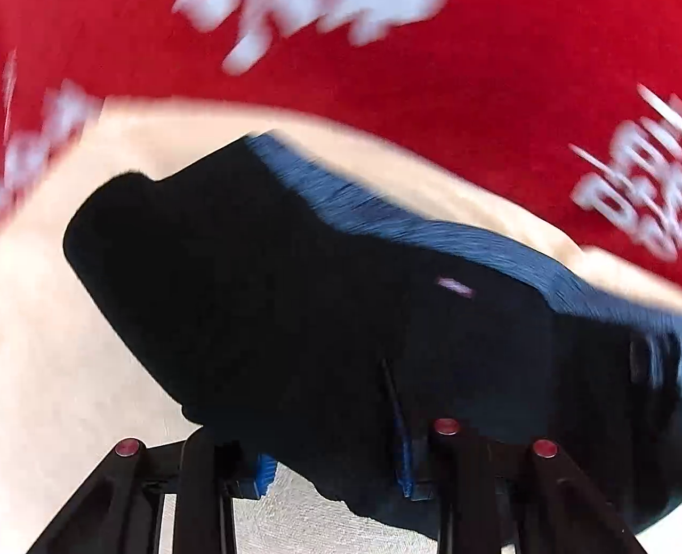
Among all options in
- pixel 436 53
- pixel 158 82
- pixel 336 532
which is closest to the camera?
pixel 336 532

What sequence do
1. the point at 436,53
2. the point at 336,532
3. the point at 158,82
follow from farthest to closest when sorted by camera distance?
the point at 158,82 > the point at 436,53 > the point at 336,532

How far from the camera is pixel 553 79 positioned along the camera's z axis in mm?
164

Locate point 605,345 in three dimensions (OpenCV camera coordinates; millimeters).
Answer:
(202, 52, 187)

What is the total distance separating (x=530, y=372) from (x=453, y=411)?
0.206 feet

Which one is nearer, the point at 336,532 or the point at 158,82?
the point at 336,532

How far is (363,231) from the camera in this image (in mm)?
177

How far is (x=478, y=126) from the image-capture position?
21.3 cm

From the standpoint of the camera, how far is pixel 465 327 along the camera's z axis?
0.546 feet

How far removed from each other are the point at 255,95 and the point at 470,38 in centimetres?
17.2

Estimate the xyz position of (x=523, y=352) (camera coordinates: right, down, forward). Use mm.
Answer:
(108, 44, 170)

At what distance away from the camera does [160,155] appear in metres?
0.249

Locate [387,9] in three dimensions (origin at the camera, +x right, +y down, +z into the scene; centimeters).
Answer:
(3.1, -17.3, 15.9)

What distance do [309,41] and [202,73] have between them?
0.100m

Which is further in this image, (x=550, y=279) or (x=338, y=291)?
(x=550, y=279)

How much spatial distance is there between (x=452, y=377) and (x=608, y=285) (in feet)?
0.718

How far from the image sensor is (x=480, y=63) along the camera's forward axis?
0.570ft

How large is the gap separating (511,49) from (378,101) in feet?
0.352

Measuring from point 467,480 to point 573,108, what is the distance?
250mm

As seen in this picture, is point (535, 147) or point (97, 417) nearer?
point (97, 417)

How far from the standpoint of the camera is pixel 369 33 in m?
0.176

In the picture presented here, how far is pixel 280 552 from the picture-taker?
4.87 inches

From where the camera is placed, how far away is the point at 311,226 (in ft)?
0.549
